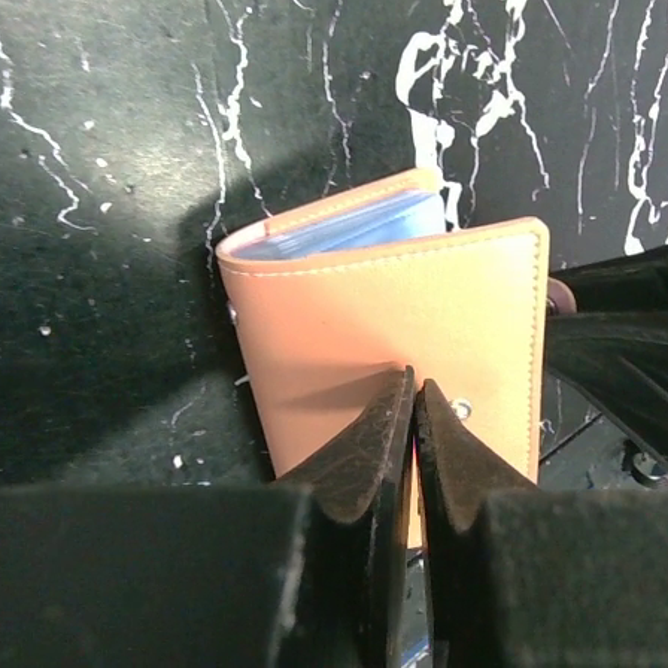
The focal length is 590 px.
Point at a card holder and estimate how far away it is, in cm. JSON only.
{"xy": [349, 288], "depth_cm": 13.3}
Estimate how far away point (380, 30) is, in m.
0.152
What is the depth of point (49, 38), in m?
0.106
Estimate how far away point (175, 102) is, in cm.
12.4
